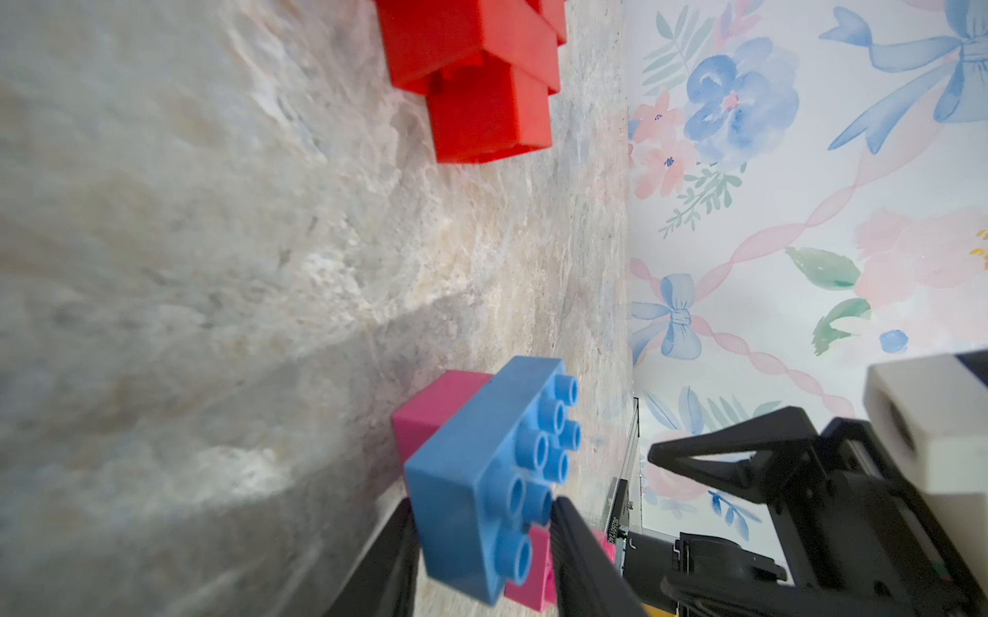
Quick check: is the pink brick at [436, 408] within 0.5 inches of the gripper's aim line? Write 1 for yes and 0 for no. 0
Estimate from the photo: is the blue brick at [482, 470] within 0.6 inches of the gripper's fingertips in a straight line? Write 1 for yes and 0 for no. 0
